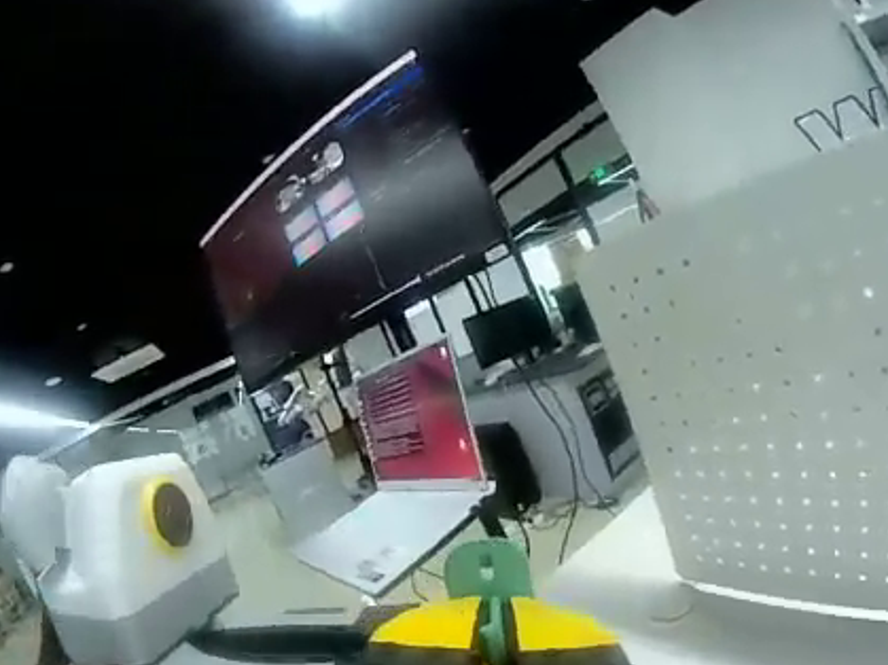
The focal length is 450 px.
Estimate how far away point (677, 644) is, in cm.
35.9
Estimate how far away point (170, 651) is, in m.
0.101
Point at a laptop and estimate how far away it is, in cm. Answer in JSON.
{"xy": [412, 403], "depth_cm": 77.6}
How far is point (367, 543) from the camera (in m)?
0.678
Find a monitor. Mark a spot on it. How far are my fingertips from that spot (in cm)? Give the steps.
Where the fingertips would meet: pixel (526, 572), depth ≈ 12.8 cm
Monitor: pixel (516, 329), depth ≈ 299.0 cm
Ahead = object depth − fingertip depth = 299.0 − 12.8 = 286.2 cm
Right of the fingertips ≈ 17.2 cm
Down from the fingertips ≈ -45.6 cm
Distance = √(ahead² + right² + down²) = √(286.2² + 17.2² + (-45.6)²) = 290.3 cm
